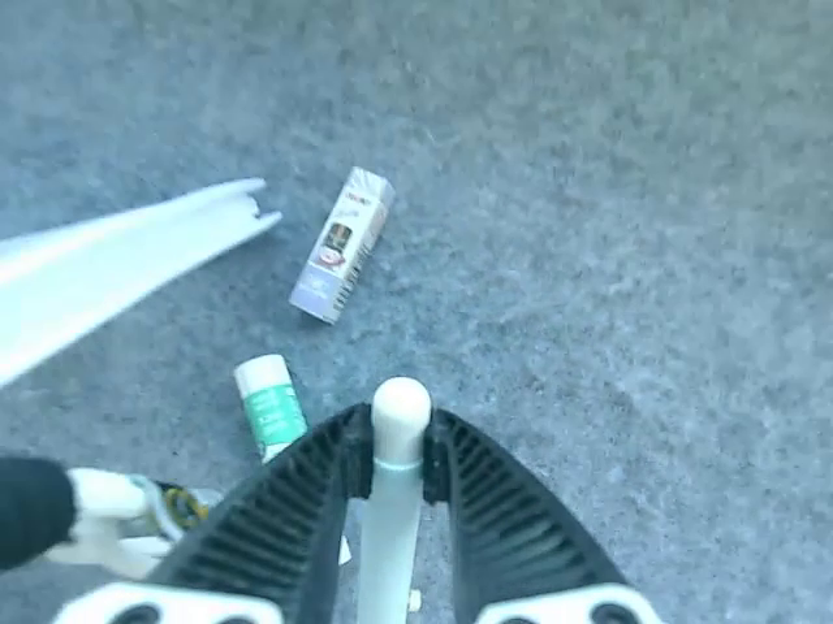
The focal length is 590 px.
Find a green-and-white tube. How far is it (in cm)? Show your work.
Location: (270, 404)
Opposite edges: (246, 414), (297, 397)
Size in the image = √((297 − 246)² + (414 − 397)²) = 54 px
Actual size ≈ 2.0 cm
Distance from the camera = focal length × actual size ÷ size in the image = 590 × 2.0 ÷ 54 = 21.9 cm
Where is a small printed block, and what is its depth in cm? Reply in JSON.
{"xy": [341, 242], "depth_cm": 23.5}
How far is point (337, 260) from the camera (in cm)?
23.3
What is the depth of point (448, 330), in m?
0.233
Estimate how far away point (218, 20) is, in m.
0.283
